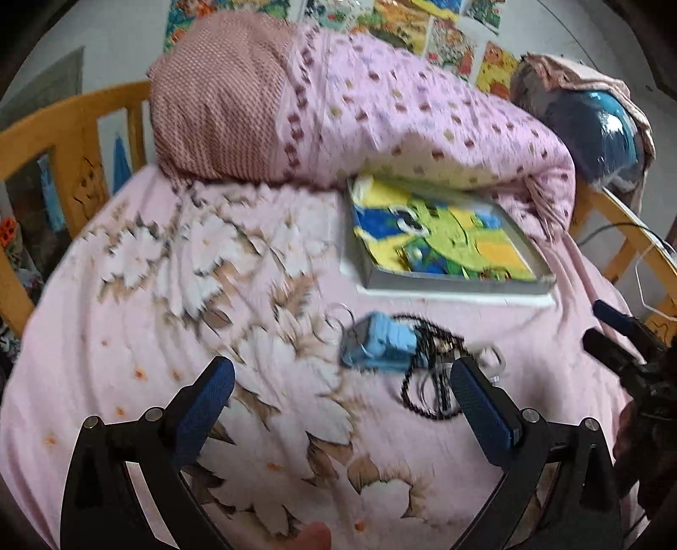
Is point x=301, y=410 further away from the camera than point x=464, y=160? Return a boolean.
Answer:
False
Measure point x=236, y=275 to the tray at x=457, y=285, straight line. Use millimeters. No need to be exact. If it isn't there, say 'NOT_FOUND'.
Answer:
My estimate is 261 millimeters.
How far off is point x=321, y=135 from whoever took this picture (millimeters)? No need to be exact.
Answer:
Maybe 331 millimeters.
